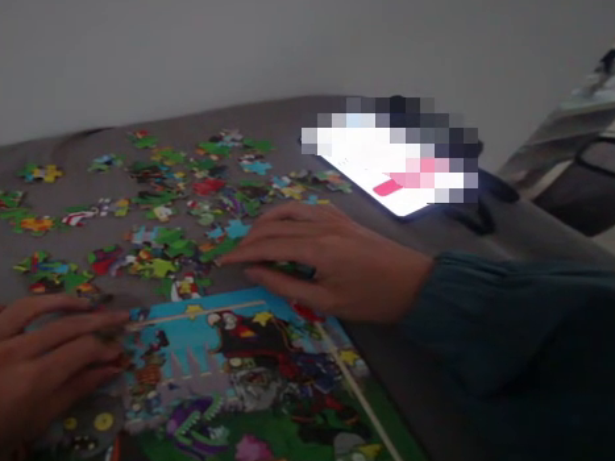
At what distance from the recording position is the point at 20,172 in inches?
13.54

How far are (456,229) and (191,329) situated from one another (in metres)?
0.240

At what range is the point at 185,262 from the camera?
319 mm

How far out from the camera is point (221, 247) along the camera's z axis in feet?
1.099

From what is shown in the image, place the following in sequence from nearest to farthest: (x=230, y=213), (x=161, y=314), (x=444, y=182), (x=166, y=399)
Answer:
(x=166, y=399), (x=161, y=314), (x=230, y=213), (x=444, y=182)

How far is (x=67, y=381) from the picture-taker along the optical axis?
0.203m

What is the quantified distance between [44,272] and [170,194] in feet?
0.456

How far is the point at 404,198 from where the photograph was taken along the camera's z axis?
411 millimetres

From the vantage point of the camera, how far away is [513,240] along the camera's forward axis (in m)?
0.398

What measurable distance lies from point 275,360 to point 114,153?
0.957 feet

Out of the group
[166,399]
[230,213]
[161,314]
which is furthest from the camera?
[230,213]

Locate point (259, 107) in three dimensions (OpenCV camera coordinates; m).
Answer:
(-0.053, -0.189, 0.476)

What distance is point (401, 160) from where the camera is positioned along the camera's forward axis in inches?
20.57

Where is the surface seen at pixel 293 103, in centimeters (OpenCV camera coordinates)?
(-1.5, -19.5, 48.8)

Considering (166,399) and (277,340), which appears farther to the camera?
(277,340)

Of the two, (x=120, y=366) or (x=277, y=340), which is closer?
(x=120, y=366)

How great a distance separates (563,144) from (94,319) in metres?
1.585

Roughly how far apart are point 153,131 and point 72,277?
23.7 cm

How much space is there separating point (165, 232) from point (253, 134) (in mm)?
186

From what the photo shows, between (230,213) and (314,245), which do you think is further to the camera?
(230,213)

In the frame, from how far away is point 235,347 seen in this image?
281 mm

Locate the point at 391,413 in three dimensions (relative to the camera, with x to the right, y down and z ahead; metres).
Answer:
(0.041, 0.134, 0.273)

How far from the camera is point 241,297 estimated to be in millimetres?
310
